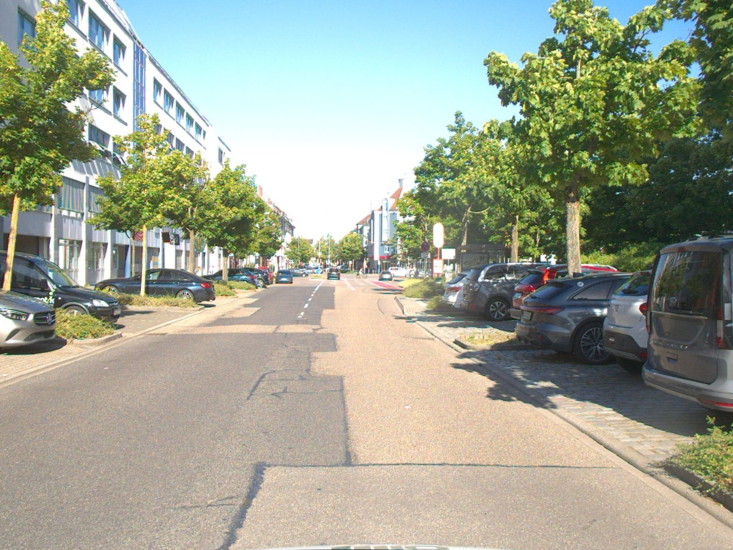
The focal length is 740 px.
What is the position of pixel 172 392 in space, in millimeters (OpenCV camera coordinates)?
(-2376, 1365, 9004)

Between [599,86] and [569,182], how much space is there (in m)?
1.83

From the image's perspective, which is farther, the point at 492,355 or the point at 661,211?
the point at 661,211

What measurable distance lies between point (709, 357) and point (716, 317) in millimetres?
345

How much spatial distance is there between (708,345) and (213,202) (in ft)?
110

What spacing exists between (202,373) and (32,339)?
4.01 m

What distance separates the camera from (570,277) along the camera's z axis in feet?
40.9

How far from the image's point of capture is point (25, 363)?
11.6m

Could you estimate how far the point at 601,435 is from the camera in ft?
23.3

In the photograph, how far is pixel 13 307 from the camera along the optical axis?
12.4 meters

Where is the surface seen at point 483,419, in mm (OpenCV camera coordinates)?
(1211, 1425, 7702)

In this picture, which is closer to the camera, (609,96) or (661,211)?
(609,96)

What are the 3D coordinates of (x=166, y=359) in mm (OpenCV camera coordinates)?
(-3305, 1319, 12145)

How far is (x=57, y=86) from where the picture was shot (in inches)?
575

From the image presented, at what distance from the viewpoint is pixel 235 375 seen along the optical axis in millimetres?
10246

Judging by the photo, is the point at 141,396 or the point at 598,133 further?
the point at 598,133

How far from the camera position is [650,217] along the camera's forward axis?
4368 centimetres

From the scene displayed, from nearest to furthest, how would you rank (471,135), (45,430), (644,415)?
1. (45,430)
2. (644,415)
3. (471,135)

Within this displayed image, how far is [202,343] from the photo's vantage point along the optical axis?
14.4m

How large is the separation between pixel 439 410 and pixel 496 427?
0.92m

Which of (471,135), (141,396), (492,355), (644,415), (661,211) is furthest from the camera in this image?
(661,211)

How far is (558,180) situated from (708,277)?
27.0ft

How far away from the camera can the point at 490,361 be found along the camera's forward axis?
40.8 ft
